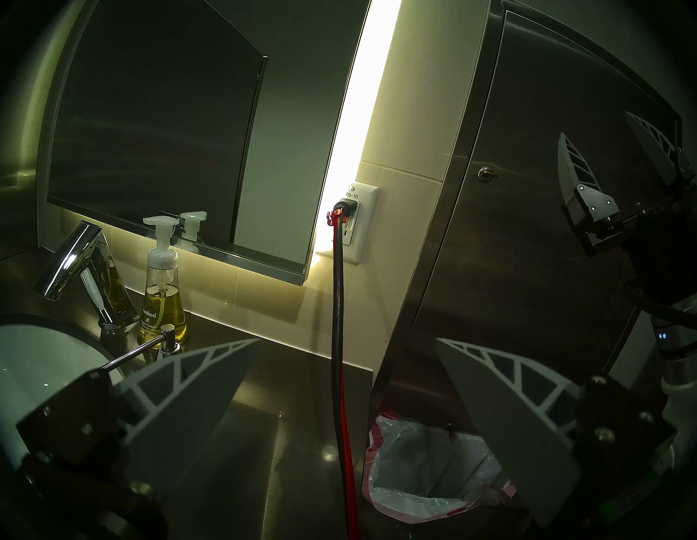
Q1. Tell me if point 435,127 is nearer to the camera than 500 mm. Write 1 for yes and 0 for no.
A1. 1

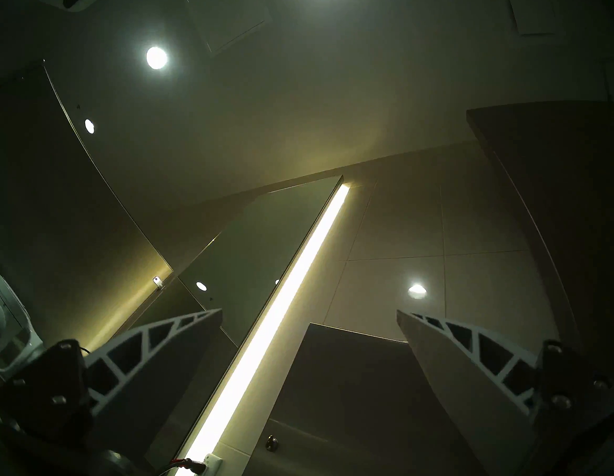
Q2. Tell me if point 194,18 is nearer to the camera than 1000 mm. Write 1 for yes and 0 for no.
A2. 0

